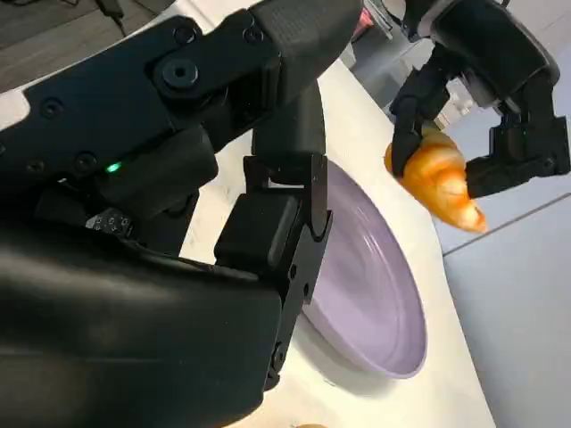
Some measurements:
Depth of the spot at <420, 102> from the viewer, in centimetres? The depth is 25.5 centimetres.
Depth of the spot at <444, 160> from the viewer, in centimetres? The depth is 23.9 centimetres.
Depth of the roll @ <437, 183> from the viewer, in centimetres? The depth is 24.0 centimetres.
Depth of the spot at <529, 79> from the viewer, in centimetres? The depth is 20.7 centimetres.
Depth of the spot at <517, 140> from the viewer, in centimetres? The depth is 21.7 centimetres.
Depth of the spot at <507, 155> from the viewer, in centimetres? The depth is 22.1 centimetres.
